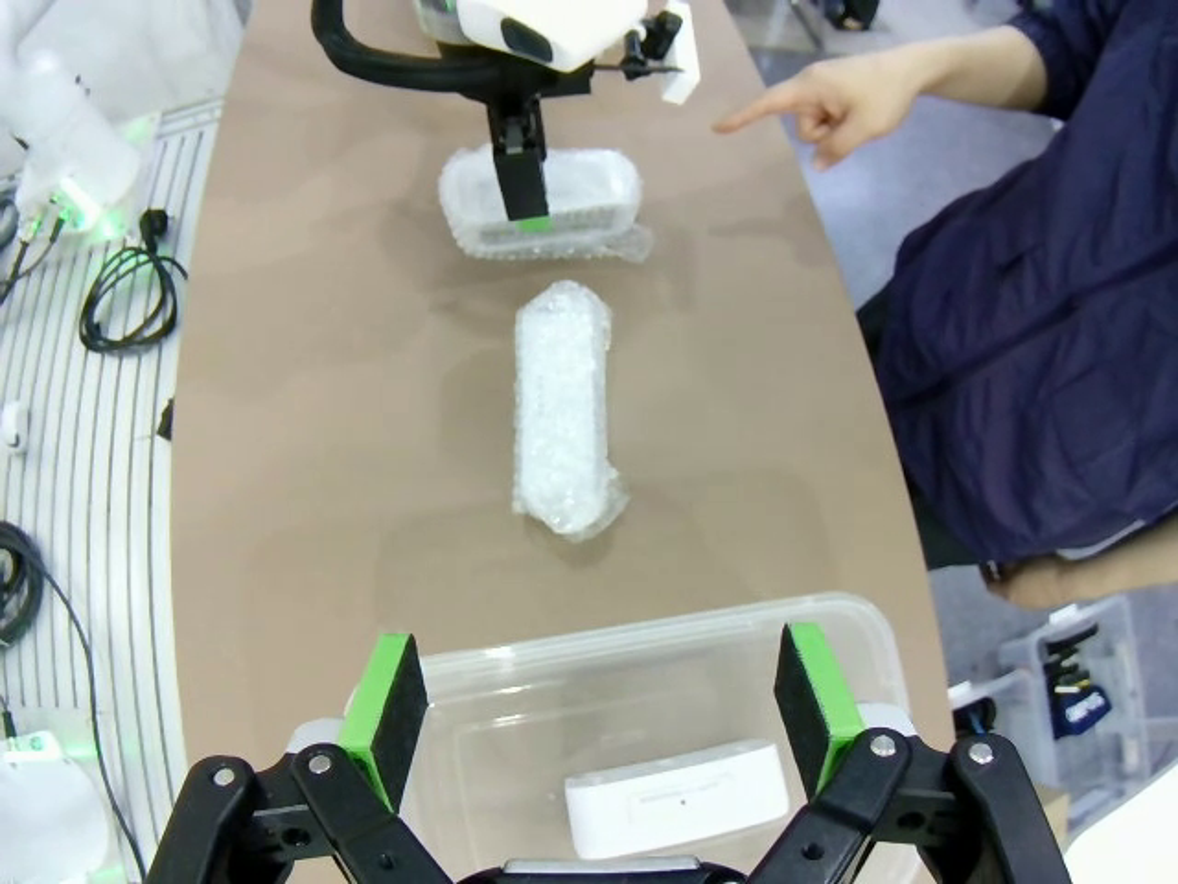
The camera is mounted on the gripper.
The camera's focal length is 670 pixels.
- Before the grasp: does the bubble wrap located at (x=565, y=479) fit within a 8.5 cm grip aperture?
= Yes.
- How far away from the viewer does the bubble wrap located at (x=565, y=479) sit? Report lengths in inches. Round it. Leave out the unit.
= 16
